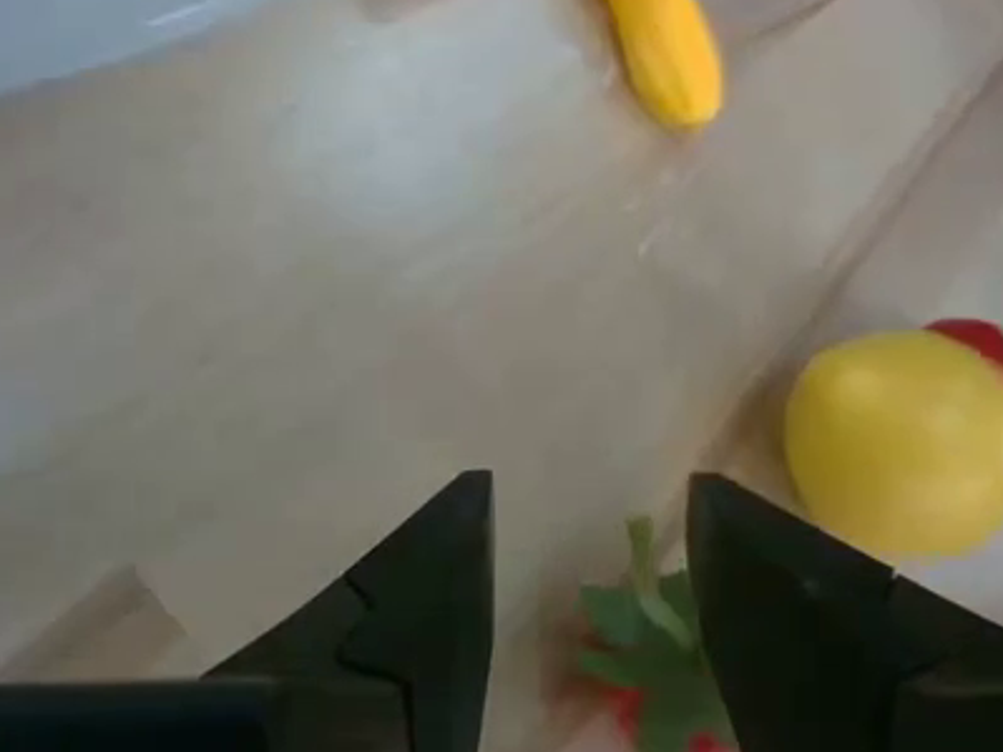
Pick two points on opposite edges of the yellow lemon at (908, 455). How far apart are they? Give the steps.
Physical span ≈ 4.2 cm
Edge pixels: (903, 333), (913, 554)
Span in the image = √((913 − 903)² + (554 − 333)²) = 221 px
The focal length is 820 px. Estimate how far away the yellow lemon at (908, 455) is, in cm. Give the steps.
Distance = focal length × physical span ÷ span in the image = 820 × 4.2 ÷ 221 = 15.6 cm
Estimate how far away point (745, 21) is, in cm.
19.9
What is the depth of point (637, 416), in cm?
15.3
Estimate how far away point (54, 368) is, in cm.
10.0
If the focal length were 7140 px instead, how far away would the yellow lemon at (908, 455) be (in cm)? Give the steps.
Distance = focal length × physical span ÷ span in the image = 7140 × 4.2 ÷ 221 = 135.7 cm
